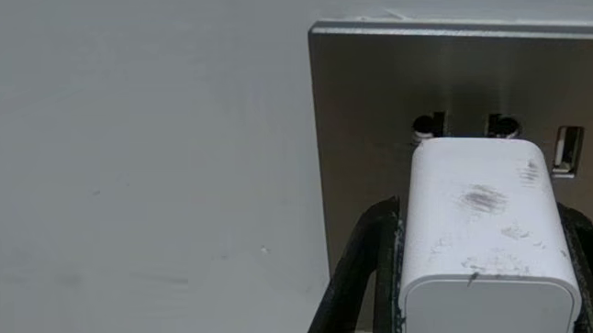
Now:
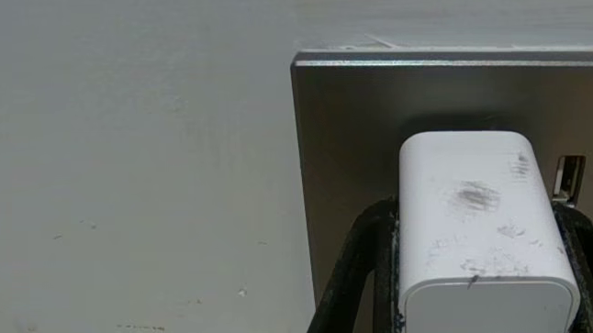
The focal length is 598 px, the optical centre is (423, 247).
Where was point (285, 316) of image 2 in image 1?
[301, 276]
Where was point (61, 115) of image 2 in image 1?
[104, 76]
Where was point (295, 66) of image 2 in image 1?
[312, 33]
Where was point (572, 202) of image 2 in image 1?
[572, 174]
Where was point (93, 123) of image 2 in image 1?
[131, 85]
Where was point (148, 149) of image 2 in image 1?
[180, 110]
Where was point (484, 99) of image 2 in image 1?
[487, 69]
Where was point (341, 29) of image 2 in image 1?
[357, 1]
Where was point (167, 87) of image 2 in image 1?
[198, 53]
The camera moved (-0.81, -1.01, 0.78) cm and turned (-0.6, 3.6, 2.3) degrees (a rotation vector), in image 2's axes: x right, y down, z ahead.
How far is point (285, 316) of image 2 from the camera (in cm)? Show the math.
Same point in image 1: (301, 276)
Lens distortion: small
Corrected for the turn = (301, 276) rotated by (0.6, -3.6, -2.3) degrees = (263, 276)
Parallax in y = 276 - 316 = -40 px
Pixels from centre = 276 - 247 = 29 px
Depth = (focal length · move down - pixels from centre · move ahead) / parallax = (598 · (-1.01) - 29 · 0.78) / (-40) = (-603.98 - 22.62) / (-40) = -626.6 / (-40) = 15.7 cm
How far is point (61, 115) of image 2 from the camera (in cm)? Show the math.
Same point in image 1: (104, 76)
Lens distortion: small
Corrected for the turn = (104, 76) rotated by (0.6, -3.6, -2.3) degrees = (46, 77)
Parallax in y = 77 - 115 = -38 px
Pixels from centre = 77 - 247 = -170 px
Depth = (focal length · move down - pixels from centre · move ahead) / parallax = (598 · (-1.01) - (-170) · 0.78) / (-38) = (-603.98 - (-132.6)) / (-38) = -471.38 / (-38) = 12.4 cm
